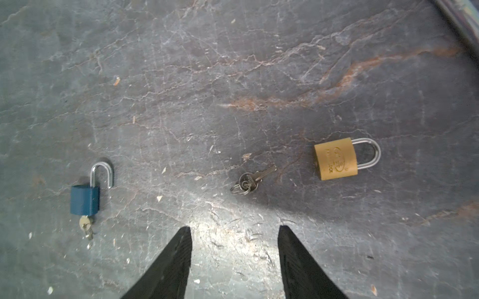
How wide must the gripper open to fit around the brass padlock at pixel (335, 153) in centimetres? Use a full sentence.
The width across the brass padlock at pixel (335, 153) works out to 2.4 cm.
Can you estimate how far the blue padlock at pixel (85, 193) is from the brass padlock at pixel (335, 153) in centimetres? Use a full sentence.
The estimated distance from the blue padlock at pixel (85, 193) to the brass padlock at pixel (335, 153) is 21.9 cm.
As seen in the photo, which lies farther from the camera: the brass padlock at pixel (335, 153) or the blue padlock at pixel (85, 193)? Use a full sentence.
Of the pair the brass padlock at pixel (335, 153) and the blue padlock at pixel (85, 193), the one farther out is the blue padlock.
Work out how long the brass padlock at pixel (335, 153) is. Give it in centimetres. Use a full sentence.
At its longest, the brass padlock at pixel (335, 153) measures roughly 4.3 cm.
